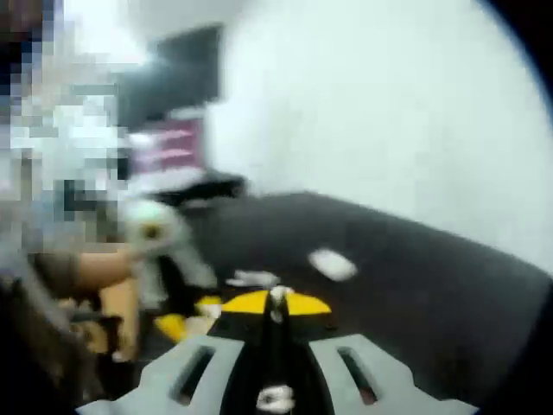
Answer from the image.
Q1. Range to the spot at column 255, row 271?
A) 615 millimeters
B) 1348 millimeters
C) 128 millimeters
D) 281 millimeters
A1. D) 281 millimeters

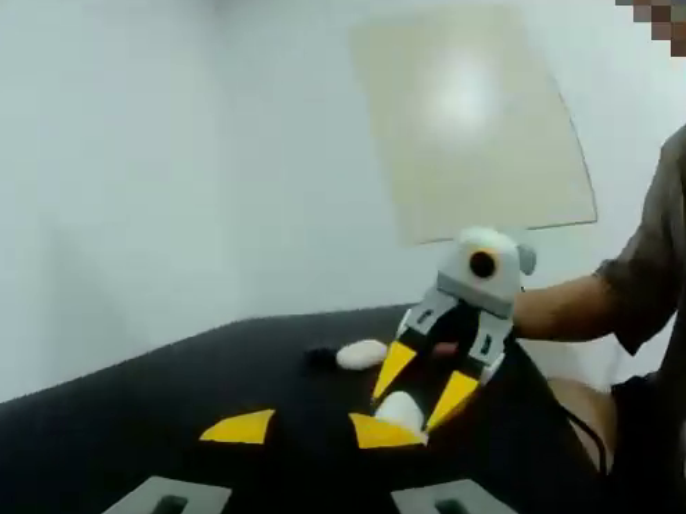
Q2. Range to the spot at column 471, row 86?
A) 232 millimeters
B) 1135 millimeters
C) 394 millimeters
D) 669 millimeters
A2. D) 669 millimeters

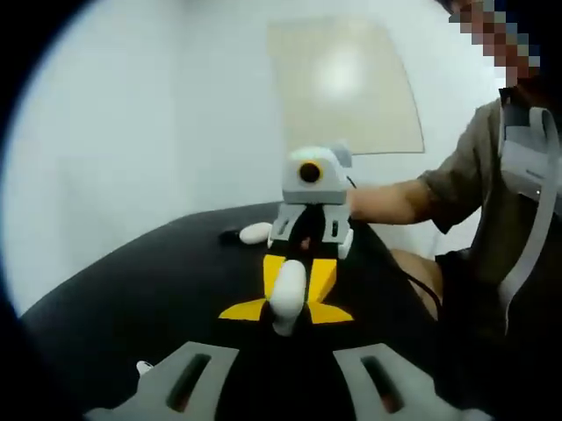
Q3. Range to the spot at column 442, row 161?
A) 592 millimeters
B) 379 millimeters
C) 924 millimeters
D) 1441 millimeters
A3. A) 592 millimeters

